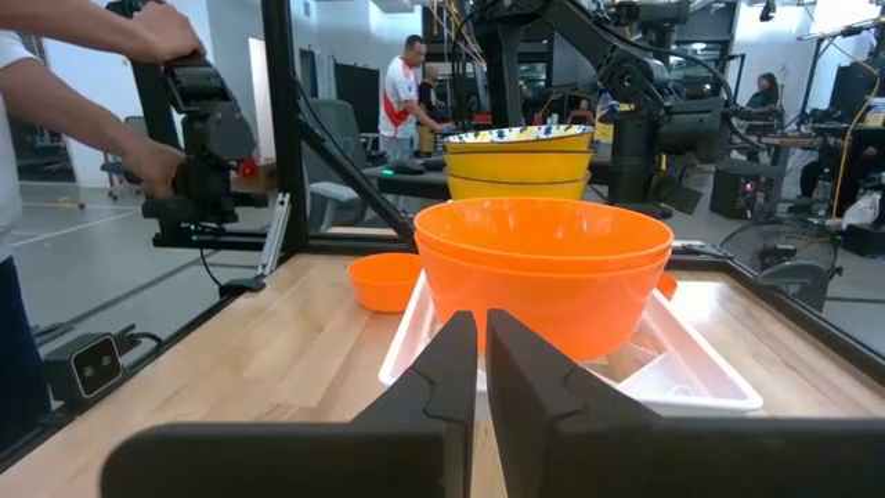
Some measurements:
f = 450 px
Question: What left-right shift would put the TCP in line with the orange bowl at (551, 235) in meters? Positive means right.
Answer: 0.055

Question: Would the gripper still be short of the orange bowl at (551, 235) after advancing 0.4 metres in the direction it points?
Answer: nope

